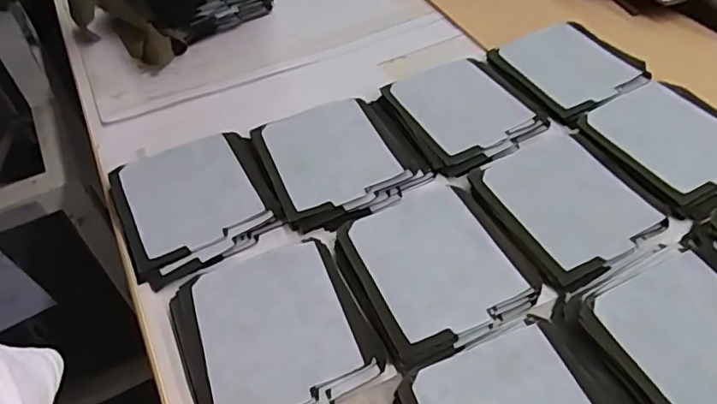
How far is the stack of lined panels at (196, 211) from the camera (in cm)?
52.1
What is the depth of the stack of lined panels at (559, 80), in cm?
63.9
